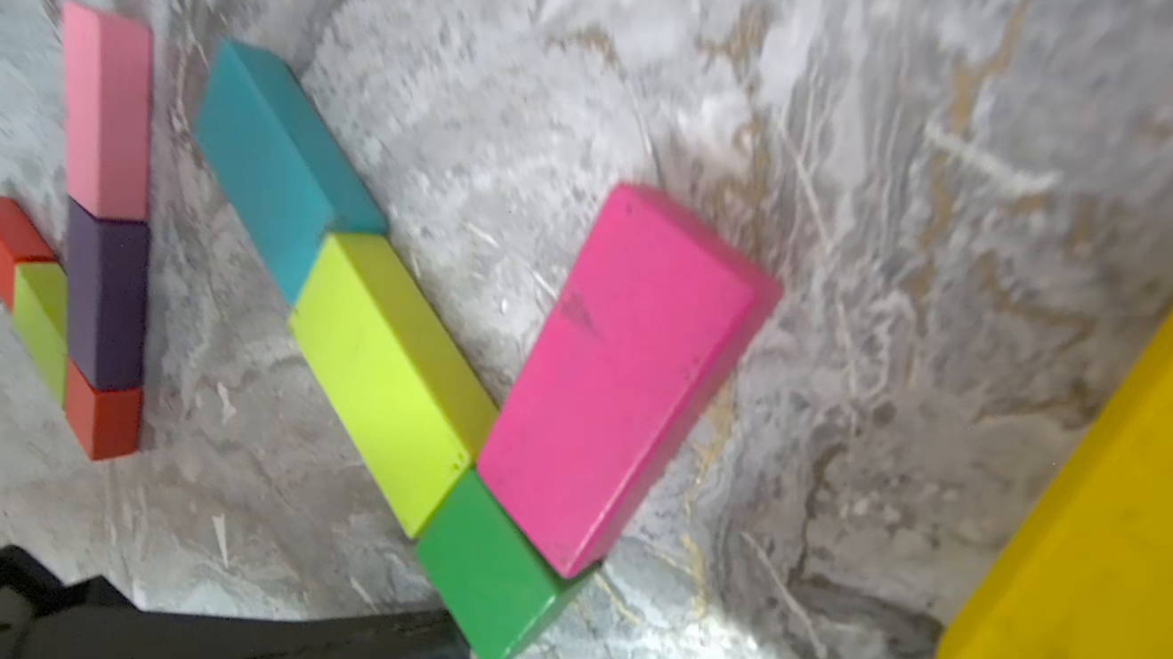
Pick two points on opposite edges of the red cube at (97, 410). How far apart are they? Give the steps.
Actual span ≈ 3.2 cm
Edges: (64, 409), (140, 413)
Apparent span = √((140 − 64)² + (413 − 409)²) = 76 px
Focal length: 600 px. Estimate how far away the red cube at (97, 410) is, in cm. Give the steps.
Distance from the camera = focal length × actual span ÷ apparent span = 600 × 3.2 ÷ 76 = 25.3 cm
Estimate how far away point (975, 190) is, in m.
0.081
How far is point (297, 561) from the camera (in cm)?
19.1
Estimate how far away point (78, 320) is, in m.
0.223
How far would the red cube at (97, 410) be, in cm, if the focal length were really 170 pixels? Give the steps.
Distance from the camera = focal length × actual span ÷ apparent span = 170 × 3.2 ÷ 76 = 7.2 cm
